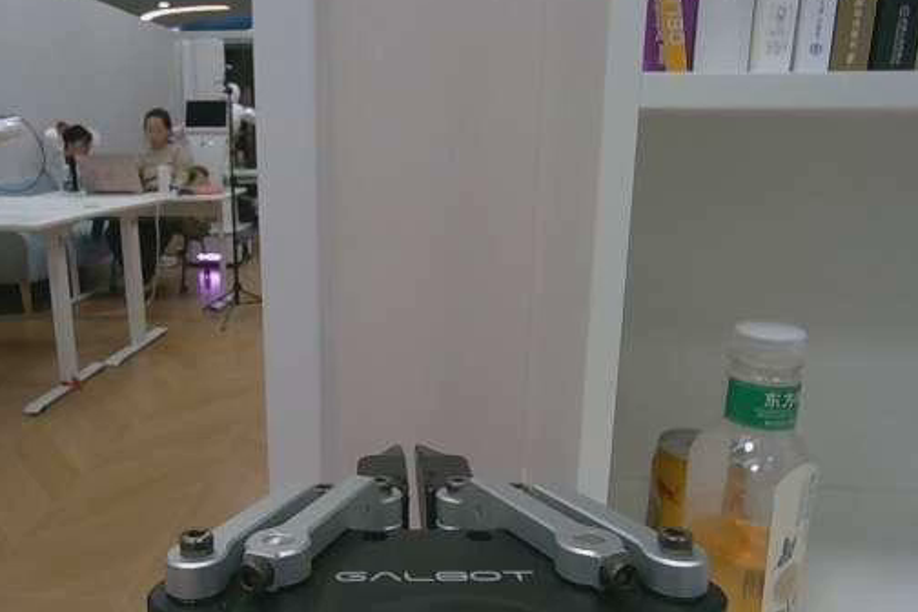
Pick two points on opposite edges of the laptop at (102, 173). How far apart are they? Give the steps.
Real size ≈ 33.8 cm
Edge pixels: (79, 173), (139, 173)
Apparent size = 139 - 79 = 60 px
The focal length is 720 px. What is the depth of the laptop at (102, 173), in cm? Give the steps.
Depth = focal length * real size / apparent size = 720 * 33.8 / 60 = 405.6 cm
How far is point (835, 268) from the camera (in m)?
0.605
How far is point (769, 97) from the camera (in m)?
0.360
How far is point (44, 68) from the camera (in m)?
4.797
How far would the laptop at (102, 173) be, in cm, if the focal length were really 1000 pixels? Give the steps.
Depth = focal length * real size / apparent size = 1000 * 33.8 / 60 = 563.3 cm
